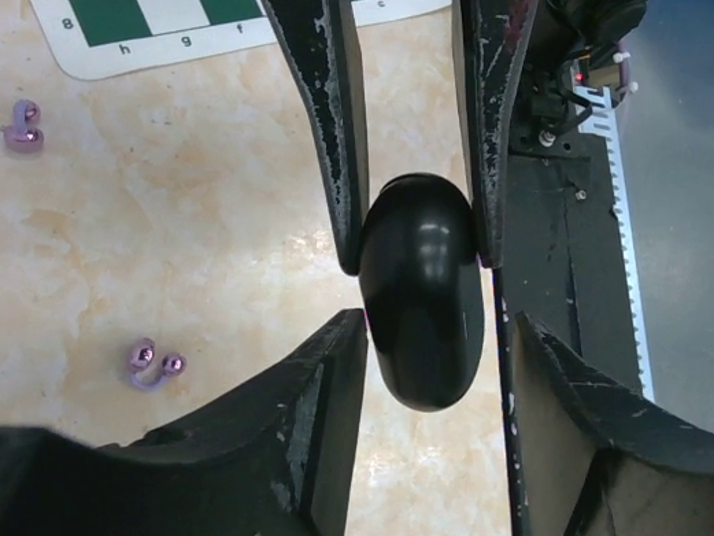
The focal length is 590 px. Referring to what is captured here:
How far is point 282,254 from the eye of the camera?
380 mm

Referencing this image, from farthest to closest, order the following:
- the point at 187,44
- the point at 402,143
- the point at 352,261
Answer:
the point at 402,143 → the point at 187,44 → the point at 352,261

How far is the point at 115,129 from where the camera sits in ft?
1.204

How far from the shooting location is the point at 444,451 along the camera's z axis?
0.380 metres

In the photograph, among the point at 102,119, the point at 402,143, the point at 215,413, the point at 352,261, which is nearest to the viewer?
the point at 215,413

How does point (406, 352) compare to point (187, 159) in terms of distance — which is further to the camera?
point (187, 159)

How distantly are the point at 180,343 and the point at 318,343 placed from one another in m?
0.242

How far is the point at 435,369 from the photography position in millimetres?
142

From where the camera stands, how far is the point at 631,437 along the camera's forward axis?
0.252 feet

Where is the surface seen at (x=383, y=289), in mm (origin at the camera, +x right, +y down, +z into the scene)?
(6, 5, 131)

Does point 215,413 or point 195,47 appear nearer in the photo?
point 215,413

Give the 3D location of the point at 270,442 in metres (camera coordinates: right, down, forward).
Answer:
(-0.011, 0.022, 0.078)

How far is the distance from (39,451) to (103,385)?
322 mm

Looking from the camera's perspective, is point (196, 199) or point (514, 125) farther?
point (514, 125)

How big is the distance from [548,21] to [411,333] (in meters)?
0.366

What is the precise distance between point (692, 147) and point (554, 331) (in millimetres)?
246

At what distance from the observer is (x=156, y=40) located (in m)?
0.386

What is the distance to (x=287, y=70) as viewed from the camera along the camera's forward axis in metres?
0.409

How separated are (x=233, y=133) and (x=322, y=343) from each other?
0.290 meters

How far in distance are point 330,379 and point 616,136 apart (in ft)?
1.513

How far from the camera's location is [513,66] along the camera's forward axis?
0.372ft

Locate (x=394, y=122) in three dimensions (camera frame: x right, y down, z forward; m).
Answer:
(0.028, -0.105, 0.426)

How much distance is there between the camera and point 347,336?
0.130 meters
